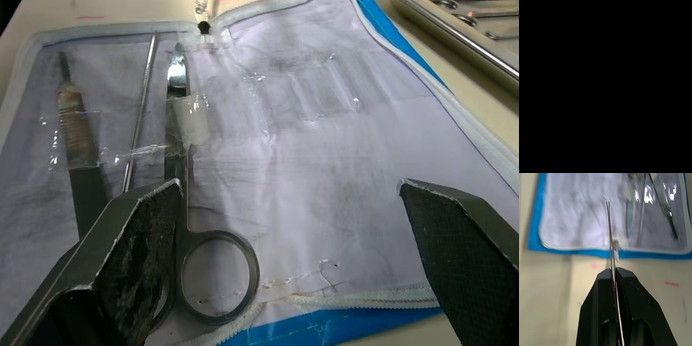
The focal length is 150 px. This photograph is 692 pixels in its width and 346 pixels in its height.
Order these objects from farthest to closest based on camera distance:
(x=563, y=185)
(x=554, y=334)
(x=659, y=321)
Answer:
(x=563, y=185)
(x=554, y=334)
(x=659, y=321)

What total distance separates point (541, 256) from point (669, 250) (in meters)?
0.14

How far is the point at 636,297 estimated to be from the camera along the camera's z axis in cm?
6.9

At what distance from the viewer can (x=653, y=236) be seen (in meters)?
0.18

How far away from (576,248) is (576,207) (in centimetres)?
4.9

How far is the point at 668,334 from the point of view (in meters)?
0.06

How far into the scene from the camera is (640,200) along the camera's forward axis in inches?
7.30

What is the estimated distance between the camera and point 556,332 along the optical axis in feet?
0.49

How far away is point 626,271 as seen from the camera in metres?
0.09

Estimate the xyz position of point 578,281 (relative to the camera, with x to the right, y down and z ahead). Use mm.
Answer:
(-29, 23, 163)

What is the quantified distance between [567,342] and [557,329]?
1.6 cm

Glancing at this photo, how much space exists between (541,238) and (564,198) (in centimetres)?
5.5

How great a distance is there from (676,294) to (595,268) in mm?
94

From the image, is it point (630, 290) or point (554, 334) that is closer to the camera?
point (630, 290)

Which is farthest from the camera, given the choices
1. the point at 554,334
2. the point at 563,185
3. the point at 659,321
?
the point at 563,185

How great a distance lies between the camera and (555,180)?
0.565ft

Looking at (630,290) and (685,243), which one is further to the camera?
(685,243)

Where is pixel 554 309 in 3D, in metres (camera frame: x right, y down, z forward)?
(-0.052, 0.051, 0.155)

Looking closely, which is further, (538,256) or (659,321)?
(538,256)

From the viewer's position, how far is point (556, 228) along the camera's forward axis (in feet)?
0.53

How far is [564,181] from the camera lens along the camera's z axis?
0.17m

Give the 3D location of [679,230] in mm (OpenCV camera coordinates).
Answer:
(87, -34, 181)
